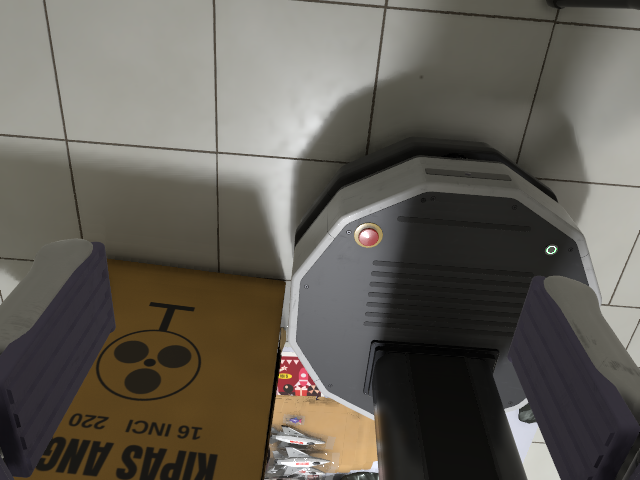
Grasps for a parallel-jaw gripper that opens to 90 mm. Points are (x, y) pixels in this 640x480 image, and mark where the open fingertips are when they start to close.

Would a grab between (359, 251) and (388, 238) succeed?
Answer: No

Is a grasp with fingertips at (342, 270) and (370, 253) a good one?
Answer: No

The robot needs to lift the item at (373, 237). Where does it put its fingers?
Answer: [[356, 246], [380, 226]]

